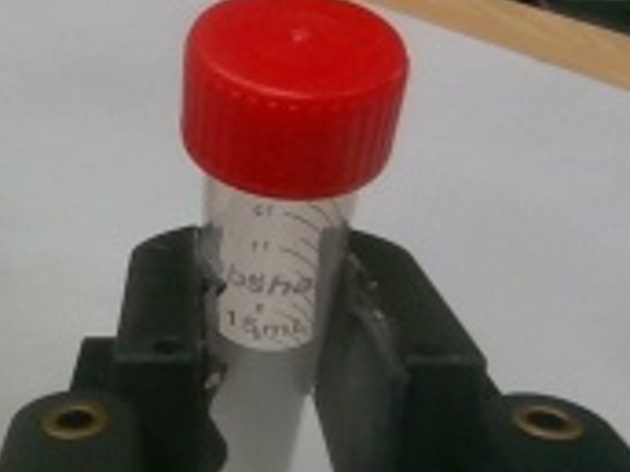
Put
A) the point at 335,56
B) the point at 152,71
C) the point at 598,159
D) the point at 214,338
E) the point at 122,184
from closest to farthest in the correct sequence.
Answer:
the point at 335,56, the point at 214,338, the point at 122,184, the point at 598,159, the point at 152,71

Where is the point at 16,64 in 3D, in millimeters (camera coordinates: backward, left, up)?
(-403, 157, 91)

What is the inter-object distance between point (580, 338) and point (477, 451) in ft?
0.718

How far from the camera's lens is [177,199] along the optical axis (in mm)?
323

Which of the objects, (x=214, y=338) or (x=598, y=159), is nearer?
(x=214, y=338)

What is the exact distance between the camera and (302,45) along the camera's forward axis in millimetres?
62

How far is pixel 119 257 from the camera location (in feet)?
0.965

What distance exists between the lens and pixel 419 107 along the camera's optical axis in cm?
38.5

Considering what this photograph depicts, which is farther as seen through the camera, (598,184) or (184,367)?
(598,184)

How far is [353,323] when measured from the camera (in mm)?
85

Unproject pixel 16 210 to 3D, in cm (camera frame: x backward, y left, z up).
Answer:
(-31.2, 12.2, 1.1)

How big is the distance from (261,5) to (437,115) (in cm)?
32.4

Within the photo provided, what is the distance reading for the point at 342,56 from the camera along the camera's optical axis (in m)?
0.062

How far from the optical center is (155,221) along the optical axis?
312 mm

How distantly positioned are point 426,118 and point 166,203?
130 mm

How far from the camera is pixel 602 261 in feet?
1.016

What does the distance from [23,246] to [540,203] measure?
20.4 cm

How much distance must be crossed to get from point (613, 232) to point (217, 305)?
0.271 m

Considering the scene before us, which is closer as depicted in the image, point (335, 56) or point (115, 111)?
point (335, 56)

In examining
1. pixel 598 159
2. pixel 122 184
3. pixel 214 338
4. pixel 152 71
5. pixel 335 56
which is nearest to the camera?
pixel 335 56

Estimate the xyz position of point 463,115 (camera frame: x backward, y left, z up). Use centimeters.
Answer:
(-38.3, -6.6, 5.5)

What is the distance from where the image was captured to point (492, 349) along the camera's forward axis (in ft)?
0.894
